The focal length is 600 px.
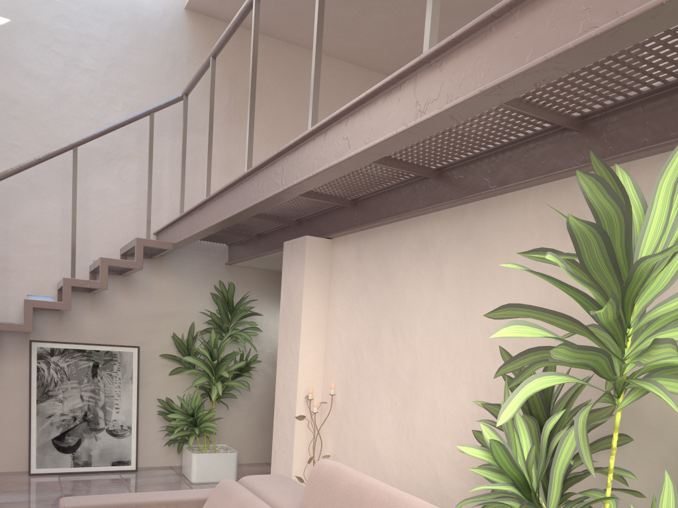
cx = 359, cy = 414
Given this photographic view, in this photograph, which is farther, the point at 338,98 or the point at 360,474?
the point at 338,98

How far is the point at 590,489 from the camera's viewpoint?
174 centimetres

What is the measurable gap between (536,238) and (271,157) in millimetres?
1367

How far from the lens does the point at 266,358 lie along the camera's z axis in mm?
6312

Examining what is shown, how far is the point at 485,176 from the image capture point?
8.65 feet

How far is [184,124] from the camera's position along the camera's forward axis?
469 centimetres

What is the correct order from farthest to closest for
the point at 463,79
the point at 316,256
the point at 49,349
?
the point at 49,349
the point at 316,256
the point at 463,79

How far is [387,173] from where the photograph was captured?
3066 millimetres

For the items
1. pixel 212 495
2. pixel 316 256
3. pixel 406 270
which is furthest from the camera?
pixel 316 256

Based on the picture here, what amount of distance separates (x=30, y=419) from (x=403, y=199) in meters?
3.85

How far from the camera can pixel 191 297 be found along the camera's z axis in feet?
19.2

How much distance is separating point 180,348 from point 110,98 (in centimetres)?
225

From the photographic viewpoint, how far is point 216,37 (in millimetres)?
5634

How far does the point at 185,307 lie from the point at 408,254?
3301 millimetres

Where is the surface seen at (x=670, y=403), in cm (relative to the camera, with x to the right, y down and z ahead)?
(59, -2, 114)

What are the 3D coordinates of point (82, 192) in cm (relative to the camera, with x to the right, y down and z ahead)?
(-244, -195, 528)

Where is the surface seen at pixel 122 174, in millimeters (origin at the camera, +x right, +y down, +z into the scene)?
(-2134, -2167, 5415)

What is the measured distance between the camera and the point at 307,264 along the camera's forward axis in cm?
393

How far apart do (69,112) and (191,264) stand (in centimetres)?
157

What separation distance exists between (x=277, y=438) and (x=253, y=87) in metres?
2.23

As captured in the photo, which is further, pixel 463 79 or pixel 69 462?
pixel 69 462

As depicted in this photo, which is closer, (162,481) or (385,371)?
(385,371)

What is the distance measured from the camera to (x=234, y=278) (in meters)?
6.03
